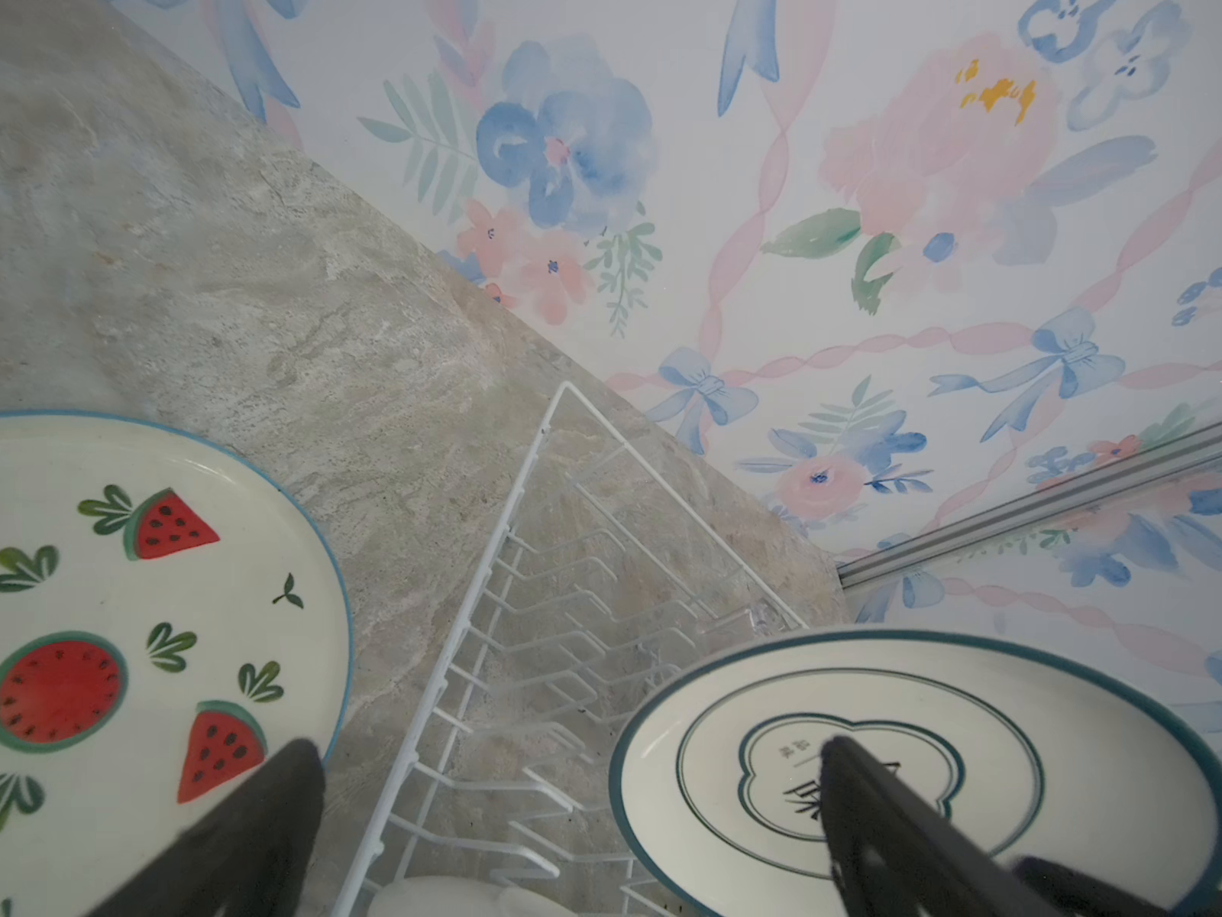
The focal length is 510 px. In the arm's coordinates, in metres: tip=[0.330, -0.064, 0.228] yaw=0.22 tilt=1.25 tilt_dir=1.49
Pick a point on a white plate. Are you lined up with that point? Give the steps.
White plate: pixel (1065, 772)
Spot straight below the gripper: (240, 851)
Offset right in the picture ≈ 0.156 m
Offset up in the picture ≈ 0.009 m
Picture right, in the arm's axes = (cos(yaw), sin(yaw)) = (cos(0.22), sin(0.22)) = (0.976, 0.218)
Picture up, in the arm's axes = (-sin(yaw), cos(yaw)) = (-0.218, 0.976)
Move = offset right * picture right + offset up * picture up = 0.156 * (0.976, 0.218) + 0.009 * (-0.218, 0.976) = (0.150, 0.043) m
Goal = tip + move = (0.330, -0.064) + (0.150, 0.043) = (0.480, -0.021) m
Length of the move = sqrt(0.150^2 + 0.043^2) = 0.156 m
Lined up (within 0.02 m)? 0.156 >= 0.02, so no
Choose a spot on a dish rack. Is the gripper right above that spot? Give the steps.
Dish rack: pixel (612, 590)
Spot straight below the gripper: (240, 851)
Offset right in the picture ≈ 0.240 m
Offset up in the picture ≈ 0.189 m
Picture right, in the arm's axes = (cos(yaw), sin(yaw)) = (cos(0.22), sin(0.22)) = (0.976, 0.218)
Picture up, in the arm's axes = (-sin(yaw), cos(yaw)) = (-0.218, 0.976)
Move = offset right * picture right + offset up * picture up = 0.240 * (0.976, 0.218) + 0.189 * (-0.218, 0.976) = (0.193, 0.237) m
Goal = tip + move = (0.330, -0.064) + (0.193, 0.237) = (0.523, 0.173) m
Length of the move = sqrt(0.193^2 + 0.237^2) = 0.306 m
Lined up (within 0.02 m)? 0.306 >= 0.02, so no
